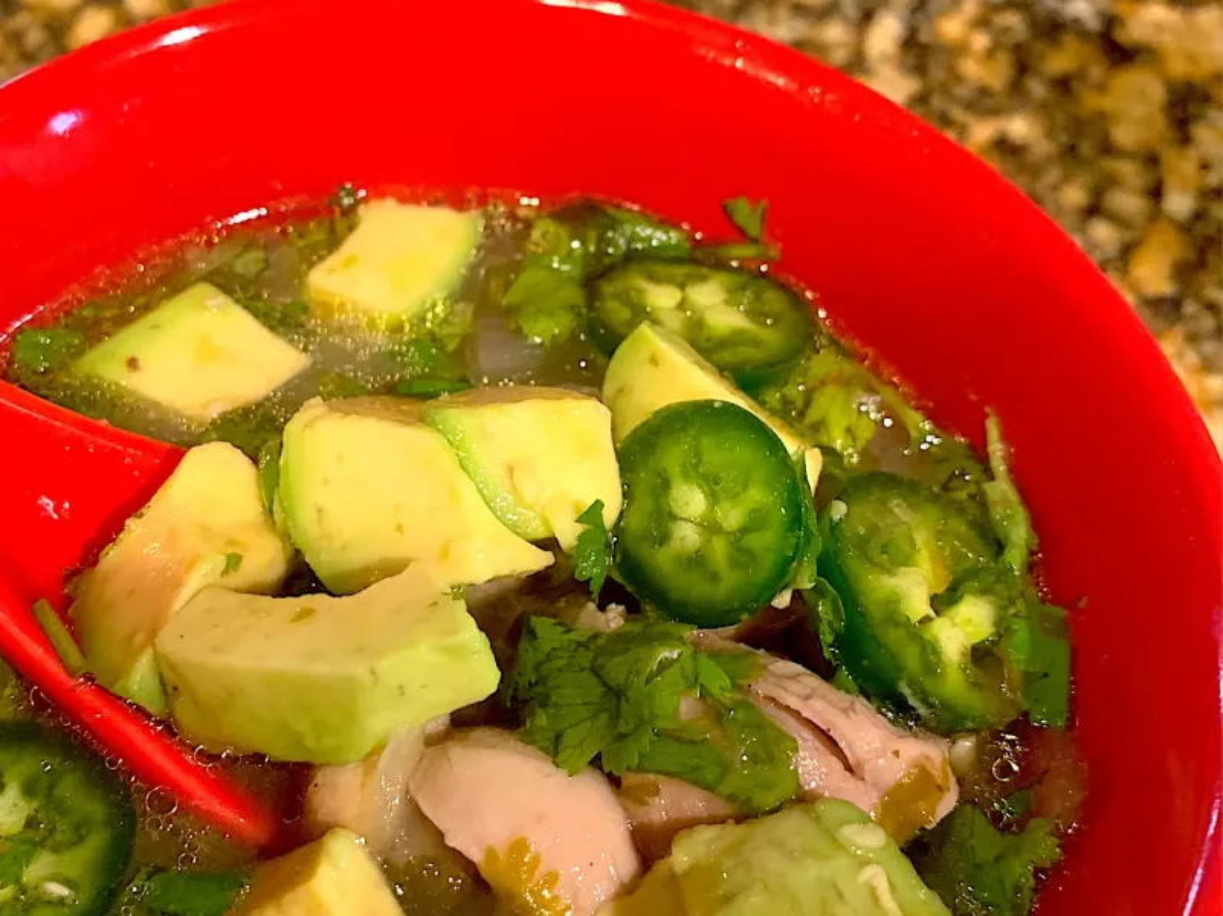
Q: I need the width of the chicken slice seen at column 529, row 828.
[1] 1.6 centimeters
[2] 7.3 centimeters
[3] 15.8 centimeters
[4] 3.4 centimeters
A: 1
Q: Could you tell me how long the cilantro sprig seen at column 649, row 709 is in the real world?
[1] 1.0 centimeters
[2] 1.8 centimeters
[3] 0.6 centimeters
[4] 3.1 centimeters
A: 4
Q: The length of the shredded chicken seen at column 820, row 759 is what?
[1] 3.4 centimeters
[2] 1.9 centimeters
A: 1
